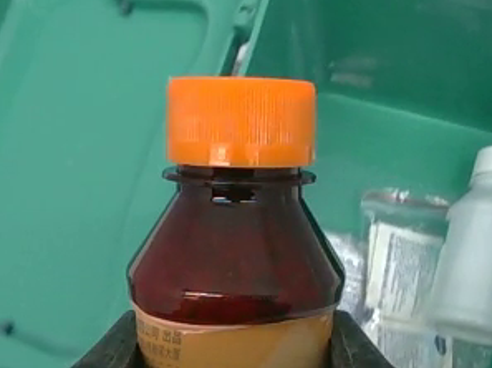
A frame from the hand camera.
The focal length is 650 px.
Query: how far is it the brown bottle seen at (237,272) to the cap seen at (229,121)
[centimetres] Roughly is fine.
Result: roughly 3 centimetres
